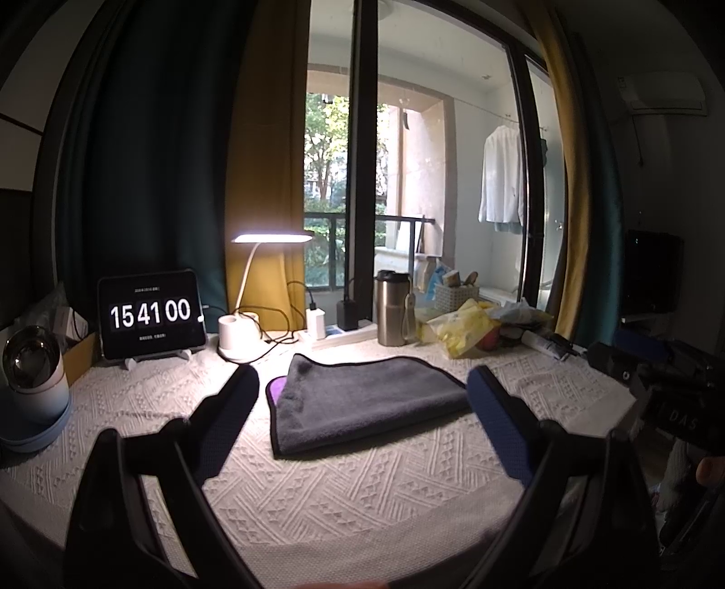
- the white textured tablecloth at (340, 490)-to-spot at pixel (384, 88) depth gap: 66.4 inches.
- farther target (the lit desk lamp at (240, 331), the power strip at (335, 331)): The power strip.
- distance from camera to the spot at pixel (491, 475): 9.3 inches.
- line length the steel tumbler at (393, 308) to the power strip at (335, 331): 5.8 inches.
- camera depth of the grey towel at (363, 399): 15.5 inches.
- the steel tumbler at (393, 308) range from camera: 23.5 inches.
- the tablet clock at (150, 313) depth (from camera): 18.2 inches.
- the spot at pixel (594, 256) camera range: 34.1 inches.
